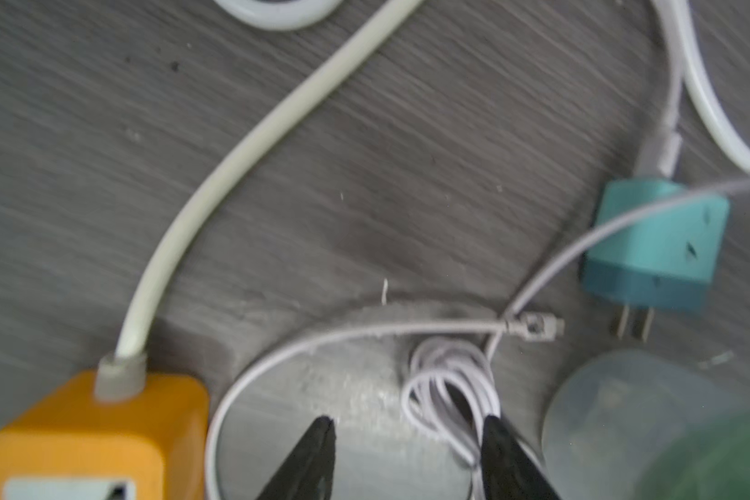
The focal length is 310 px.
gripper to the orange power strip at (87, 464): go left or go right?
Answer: left
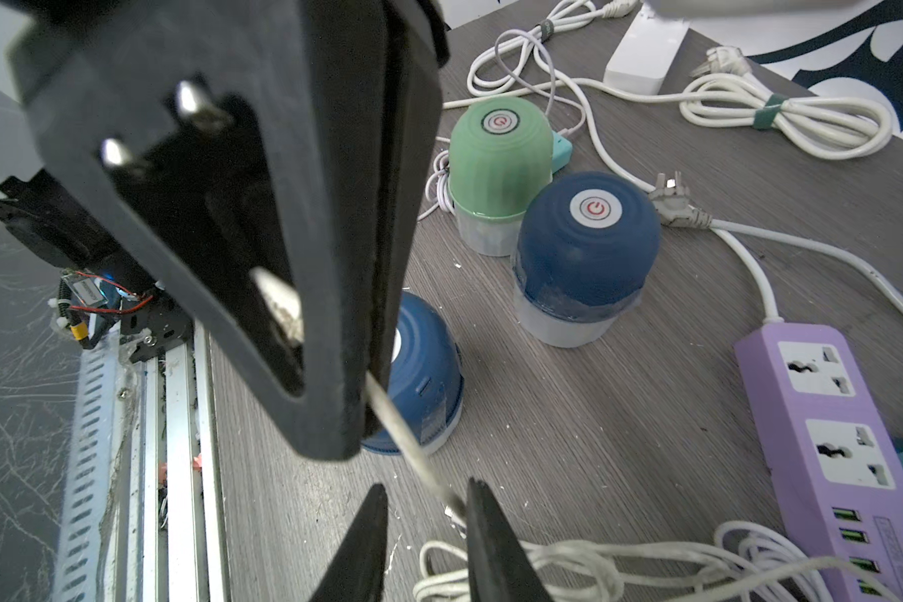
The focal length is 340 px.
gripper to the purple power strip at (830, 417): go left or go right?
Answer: right
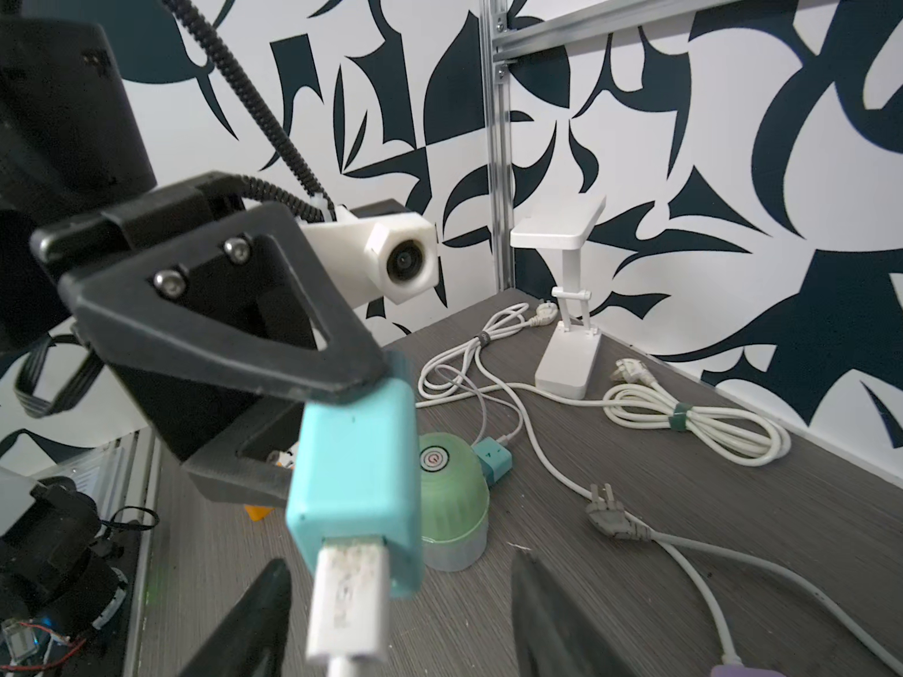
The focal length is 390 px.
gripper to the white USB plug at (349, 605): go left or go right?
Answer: left
